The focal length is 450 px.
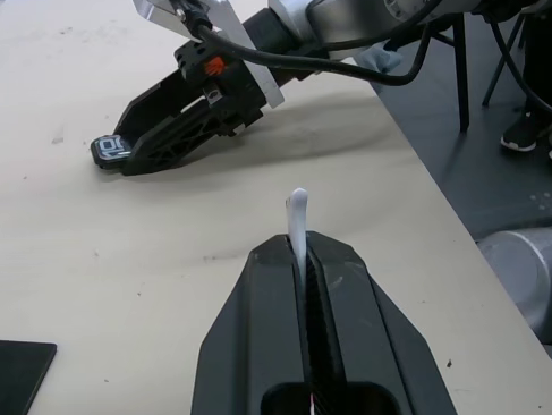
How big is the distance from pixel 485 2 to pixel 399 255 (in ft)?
0.57

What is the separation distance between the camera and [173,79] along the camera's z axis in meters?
0.29

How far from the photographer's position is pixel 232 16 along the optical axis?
0.25 meters

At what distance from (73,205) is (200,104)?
0.11 m

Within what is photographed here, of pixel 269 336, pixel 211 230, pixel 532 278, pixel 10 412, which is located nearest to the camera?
pixel 269 336

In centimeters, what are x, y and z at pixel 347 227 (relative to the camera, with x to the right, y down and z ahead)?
(4.1, 1.1, 25.9)

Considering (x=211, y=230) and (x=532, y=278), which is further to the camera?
(x=532, y=278)

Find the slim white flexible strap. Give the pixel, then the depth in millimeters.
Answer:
(296,220), 92 millimeters

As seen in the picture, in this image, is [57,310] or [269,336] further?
[57,310]

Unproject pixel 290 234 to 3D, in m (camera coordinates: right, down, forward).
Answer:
(0.003, 0.005, 0.093)

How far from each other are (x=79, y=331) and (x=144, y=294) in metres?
0.04

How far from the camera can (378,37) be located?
0.913ft

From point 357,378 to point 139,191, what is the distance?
0.26 m

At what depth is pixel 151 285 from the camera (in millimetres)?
239

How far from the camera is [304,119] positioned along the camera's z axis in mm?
341

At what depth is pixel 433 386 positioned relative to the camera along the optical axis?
0.205 ft

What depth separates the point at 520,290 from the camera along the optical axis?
35.7 cm

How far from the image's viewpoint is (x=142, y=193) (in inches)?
11.51
